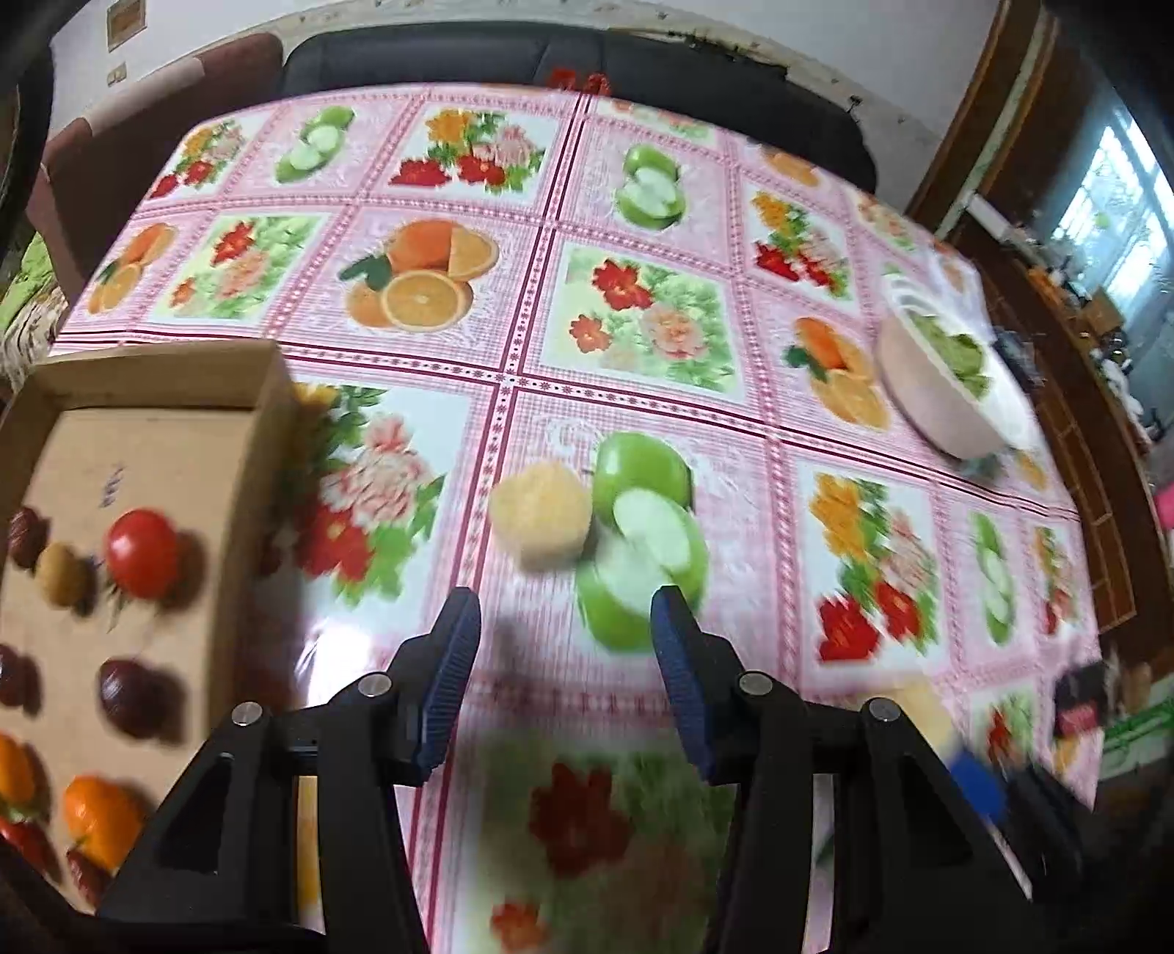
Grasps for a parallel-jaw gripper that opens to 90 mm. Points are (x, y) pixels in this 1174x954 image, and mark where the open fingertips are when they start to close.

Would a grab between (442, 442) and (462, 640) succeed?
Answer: No

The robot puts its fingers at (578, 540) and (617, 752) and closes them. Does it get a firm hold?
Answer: No

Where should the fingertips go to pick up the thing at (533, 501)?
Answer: [[458, 508], [612, 545]]

